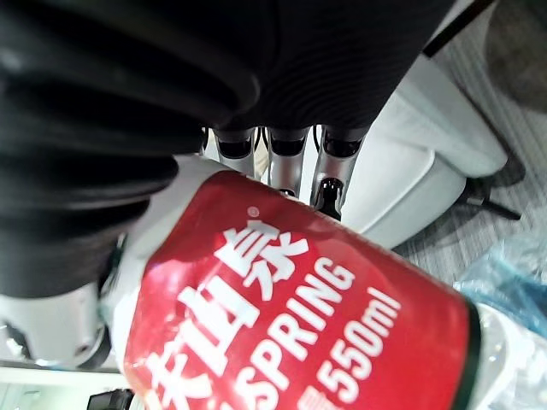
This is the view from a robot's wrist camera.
Estimate the distance between the camera and the spot at (348,124).
Answer: 7.9 cm.
From where this photo was taken, how far away is the spot at (145,242)?
Answer: 7.2 cm.
Taking 5 cm as the threshold, is the spot at (267,261) beyond it from the camera?
Answer: Yes.
I want to know how far the spot at (415,29) is from the camera.
Answer: 5.0 cm.
Find the depth of the spot at (519,221).
Answer: 53.1 cm.
What distance separates the spot at (167,337) from the camera?
Answer: 6.3 cm.
What is the distance between the camera and the spot at (193,206)?
Answer: 7.8 cm.
Using depth, how far is the spot at (145,242) from the spot at (167,337)?
Answer: 2.6 cm.
